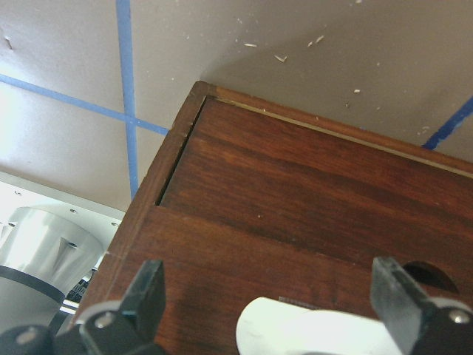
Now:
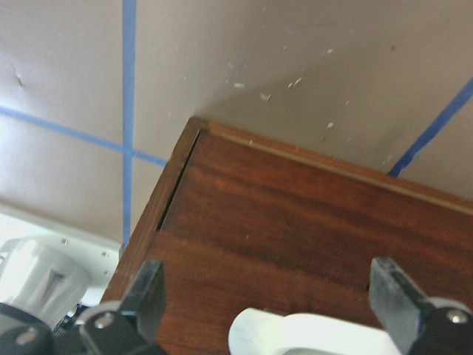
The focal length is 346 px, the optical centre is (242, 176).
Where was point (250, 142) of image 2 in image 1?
[263, 110]
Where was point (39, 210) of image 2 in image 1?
[46, 180]
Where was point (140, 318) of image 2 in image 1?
on the gripper
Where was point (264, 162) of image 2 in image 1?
[280, 133]
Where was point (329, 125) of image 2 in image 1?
[356, 91]
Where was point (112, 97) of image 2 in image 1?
[109, 60]
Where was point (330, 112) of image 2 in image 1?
[358, 75]
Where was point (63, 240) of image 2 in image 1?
[72, 209]
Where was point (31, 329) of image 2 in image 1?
on the gripper
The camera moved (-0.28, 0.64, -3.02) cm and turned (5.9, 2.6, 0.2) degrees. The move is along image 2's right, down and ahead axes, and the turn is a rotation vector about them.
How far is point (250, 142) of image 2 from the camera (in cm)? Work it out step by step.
In image 1: (263, 110)
Lens distortion: small
With the camera's turn undone = (263, 110) rotated by (-5.9, -2.6, -0.2) degrees = (247, 146)
Disparity in y = 146 − 142 = 4 px, too small to triangulate
Estimated depth ≈ 28.7 cm
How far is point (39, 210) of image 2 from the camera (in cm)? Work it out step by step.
In image 1: (46, 180)
Lens distortion: small
With the camera's turn undone = (46, 180) rotated by (-5.9, -2.6, -0.2) degrees = (23, 217)
Disparity in x = 23 − 39 = -16 px
Pixels from centre = 23 − 242 = -219 px
Depth = (focal length × move right − pixels from centre × move ahead) / disparity = (346 × (-0.28) − (-219) × (-3.02)) / (-16) = (-96.88 − 661.38) / (-16) = -758.26 / (-16) = 47.4 cm
